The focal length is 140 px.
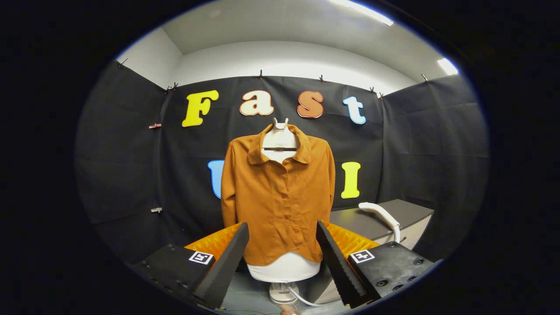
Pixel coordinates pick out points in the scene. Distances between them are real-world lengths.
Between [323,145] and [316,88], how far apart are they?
0.753 m

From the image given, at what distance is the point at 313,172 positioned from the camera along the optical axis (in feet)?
1.770

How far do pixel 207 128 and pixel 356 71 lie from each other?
1.605 metres

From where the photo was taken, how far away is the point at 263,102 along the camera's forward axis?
92.6cm

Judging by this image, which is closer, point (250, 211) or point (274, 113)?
point (250, 211)

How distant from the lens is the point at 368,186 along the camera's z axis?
106.4 cm

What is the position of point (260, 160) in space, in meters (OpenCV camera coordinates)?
(-0.079, -0.010, 0.489)

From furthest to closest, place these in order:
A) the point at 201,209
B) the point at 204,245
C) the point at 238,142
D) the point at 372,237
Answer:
the point at 201,209
the point at 238,142
the point at 372,237
the point at 204,245

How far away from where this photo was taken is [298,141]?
1.790 feet

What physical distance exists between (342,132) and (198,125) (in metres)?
1.079

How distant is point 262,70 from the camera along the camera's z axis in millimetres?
965

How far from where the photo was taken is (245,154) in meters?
0.520

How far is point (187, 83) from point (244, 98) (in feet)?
2.209

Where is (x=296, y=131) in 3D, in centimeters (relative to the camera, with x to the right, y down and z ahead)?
(5.3, -14.2, 54.3)

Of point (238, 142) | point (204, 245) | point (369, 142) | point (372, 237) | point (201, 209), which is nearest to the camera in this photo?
point (204, 245)

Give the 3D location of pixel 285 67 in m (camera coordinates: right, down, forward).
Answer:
(0.017, -0.966, 0.991)

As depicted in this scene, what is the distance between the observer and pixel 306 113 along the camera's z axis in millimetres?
970

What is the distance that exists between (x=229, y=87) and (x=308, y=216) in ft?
3.641

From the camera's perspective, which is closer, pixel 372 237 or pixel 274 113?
pixel 372 237

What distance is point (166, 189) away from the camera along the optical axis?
823 mm

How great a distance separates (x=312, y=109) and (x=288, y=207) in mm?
821

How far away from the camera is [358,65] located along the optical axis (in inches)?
43.62

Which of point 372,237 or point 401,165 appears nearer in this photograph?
point 372,237
